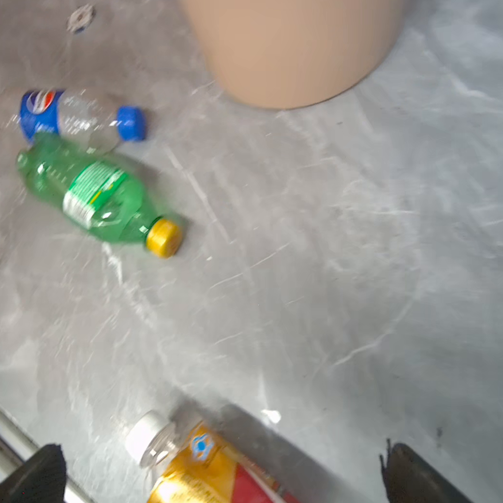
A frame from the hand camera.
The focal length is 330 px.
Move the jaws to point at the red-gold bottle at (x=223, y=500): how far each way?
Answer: The end effector points straight at the red-gold bottle at (x=223, y=500) after shifting 2 mm right and 96 mm down.
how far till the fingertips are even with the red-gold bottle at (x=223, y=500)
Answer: The forward offset of the red-gold bottle at (x=223, y=500) from the gripper's fingertips along the tool axis is 45 mm.
